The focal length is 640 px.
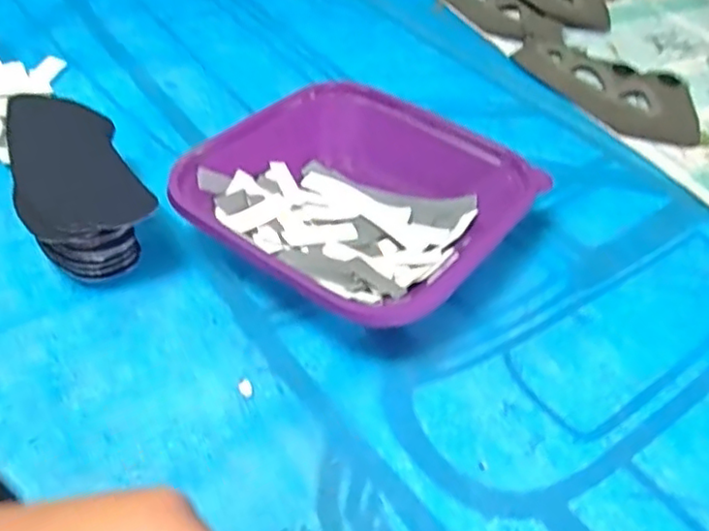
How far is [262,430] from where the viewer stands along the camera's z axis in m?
0.311

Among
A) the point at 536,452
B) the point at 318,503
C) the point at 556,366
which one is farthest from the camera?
the point at 556,366

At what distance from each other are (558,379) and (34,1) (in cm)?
60.2

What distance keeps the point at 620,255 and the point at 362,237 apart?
0.575 ft

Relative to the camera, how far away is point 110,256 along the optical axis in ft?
1.169

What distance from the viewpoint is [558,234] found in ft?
1.439

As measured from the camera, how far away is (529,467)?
311 millimetres

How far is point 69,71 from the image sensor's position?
53.2cm

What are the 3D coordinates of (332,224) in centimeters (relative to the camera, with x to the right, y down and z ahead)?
(-1.4, -2.6, 41.3)

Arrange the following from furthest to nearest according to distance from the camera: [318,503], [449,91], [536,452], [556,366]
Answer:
[449,91] → [556,366] → [536,452] → [318,503]

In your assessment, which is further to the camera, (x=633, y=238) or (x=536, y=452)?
(x=633, y=238)

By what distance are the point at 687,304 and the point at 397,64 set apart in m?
0.339

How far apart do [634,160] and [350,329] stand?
298 millimetres

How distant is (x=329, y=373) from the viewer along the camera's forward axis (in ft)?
1.113

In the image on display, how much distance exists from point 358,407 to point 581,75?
43.0 cm

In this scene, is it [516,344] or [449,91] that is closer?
[516,344]

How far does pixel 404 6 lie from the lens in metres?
0.715

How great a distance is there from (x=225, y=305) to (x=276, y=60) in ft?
1.001

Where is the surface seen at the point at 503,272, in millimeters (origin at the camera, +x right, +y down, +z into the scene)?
(94, 5, 405)

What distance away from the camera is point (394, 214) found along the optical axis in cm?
42.8

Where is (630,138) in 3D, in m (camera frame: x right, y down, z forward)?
(0.230, -0.106, 0.536)

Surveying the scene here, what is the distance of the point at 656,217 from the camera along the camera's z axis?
1.516ft

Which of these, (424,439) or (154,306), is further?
(154,306)
